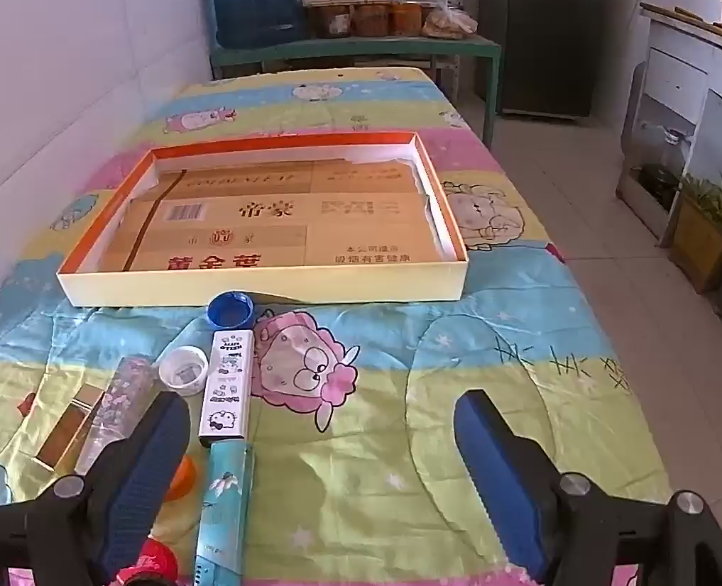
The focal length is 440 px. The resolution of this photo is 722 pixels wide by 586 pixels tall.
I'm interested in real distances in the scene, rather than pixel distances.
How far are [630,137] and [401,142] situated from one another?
136.6cm

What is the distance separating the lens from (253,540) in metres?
0.176

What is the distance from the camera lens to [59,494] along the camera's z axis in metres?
0.062

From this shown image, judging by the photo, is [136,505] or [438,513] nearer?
[136,505]

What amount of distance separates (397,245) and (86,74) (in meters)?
0.475

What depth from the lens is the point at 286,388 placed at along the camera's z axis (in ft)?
0.803

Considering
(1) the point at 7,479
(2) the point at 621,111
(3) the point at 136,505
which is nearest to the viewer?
(3) the point at 136,505

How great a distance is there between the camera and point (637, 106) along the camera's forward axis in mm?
1243

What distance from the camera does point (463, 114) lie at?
2093 millimetres

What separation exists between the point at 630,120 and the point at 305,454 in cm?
186.7

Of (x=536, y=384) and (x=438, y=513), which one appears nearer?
(x=438, y=513)

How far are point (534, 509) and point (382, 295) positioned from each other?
227 mm

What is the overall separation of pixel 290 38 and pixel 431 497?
3.902ft

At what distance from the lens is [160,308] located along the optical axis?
29.1 cm

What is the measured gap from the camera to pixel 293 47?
3.363ft

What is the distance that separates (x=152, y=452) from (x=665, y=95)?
5.231 ft

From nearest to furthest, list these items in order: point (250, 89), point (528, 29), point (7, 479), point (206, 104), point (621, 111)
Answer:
point (7, 479), point (206, 104), point (250, 89), point (528, 29), point (621, 111)

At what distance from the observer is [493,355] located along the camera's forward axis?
0.865ft

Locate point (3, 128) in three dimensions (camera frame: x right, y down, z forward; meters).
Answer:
(-0.348, -0.162, 0.298)

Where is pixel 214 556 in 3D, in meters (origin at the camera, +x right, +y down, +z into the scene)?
(-0.062, 0.117, 0.159)

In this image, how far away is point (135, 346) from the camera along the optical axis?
264 millimetres

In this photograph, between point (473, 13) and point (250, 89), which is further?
point (473, 13)

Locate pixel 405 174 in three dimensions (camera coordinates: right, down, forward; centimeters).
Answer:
(4.6, -12.0, 43.0)
